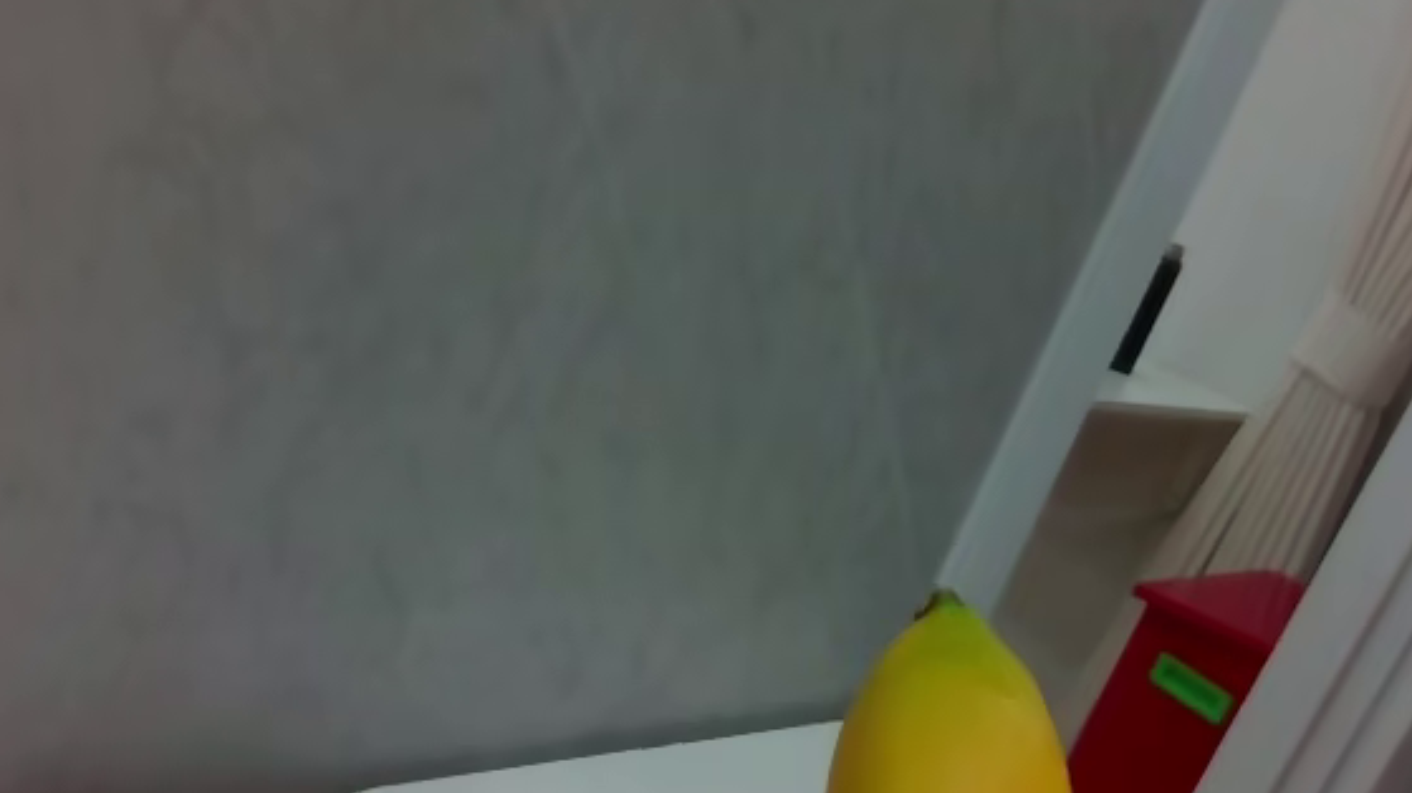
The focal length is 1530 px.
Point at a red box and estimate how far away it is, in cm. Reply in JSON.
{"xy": [1201, 647], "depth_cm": 161.2}
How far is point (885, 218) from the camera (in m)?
0.656
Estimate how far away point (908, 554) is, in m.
0.797
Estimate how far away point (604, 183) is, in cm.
55.4
